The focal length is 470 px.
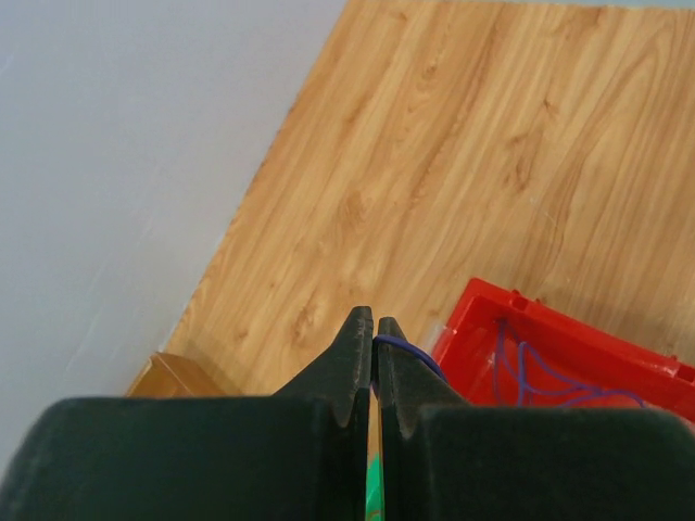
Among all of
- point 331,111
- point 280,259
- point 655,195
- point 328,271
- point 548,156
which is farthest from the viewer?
point 331,111

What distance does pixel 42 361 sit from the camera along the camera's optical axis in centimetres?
41.7

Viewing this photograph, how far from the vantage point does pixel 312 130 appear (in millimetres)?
506

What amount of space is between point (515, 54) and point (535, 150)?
0.10 m

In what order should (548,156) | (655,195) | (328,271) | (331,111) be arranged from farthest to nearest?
(331,111) → (328,271) → (548,156) → (655,195)

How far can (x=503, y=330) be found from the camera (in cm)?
33.0

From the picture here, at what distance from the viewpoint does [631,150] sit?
1.106ft

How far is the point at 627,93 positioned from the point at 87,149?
432 millimetres

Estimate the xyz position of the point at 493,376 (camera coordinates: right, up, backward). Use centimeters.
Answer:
(10.6, -8.4, -33.2)

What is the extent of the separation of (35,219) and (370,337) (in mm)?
363

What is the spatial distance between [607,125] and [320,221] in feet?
0.86

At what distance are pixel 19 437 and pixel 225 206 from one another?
0.910 feet

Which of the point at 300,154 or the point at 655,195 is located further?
the point at 300,154

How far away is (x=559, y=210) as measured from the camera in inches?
13.76

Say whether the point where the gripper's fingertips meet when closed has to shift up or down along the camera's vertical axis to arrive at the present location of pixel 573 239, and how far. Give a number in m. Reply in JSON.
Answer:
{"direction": "up", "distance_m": 0.036}

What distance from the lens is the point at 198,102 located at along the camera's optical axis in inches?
17.65

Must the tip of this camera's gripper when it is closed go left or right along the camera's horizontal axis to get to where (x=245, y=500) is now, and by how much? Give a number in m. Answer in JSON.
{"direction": "left", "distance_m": 0.016}

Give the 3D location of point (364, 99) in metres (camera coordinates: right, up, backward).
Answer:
(0.018, 0.166, -0.485)

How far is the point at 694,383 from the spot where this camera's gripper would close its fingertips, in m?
0.17

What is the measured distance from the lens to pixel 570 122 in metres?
0.37

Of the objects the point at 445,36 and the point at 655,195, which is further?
the point at 445,36

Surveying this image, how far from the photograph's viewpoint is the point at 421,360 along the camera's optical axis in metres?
0.10

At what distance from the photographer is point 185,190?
0.47 meters

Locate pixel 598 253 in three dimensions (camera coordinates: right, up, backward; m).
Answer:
(0.182, 0.005, -0.326)

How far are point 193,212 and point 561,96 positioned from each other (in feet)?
1.18

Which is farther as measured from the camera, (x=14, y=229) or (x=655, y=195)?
(x=14, y=229)

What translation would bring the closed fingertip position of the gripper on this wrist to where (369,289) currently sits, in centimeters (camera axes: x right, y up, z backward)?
(1.1, -0.5, -26.1)
